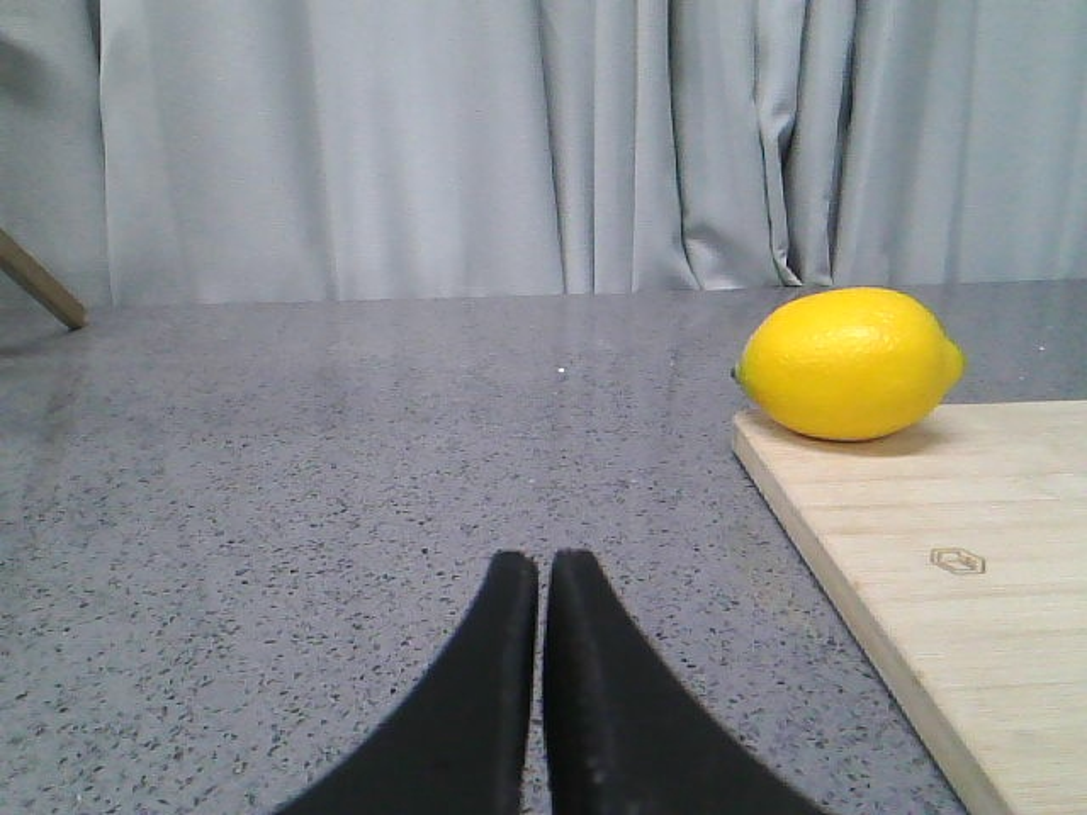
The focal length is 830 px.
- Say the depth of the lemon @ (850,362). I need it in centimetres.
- approximately 34.3 cm
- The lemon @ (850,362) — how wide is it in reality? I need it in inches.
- approximately 3.0 in
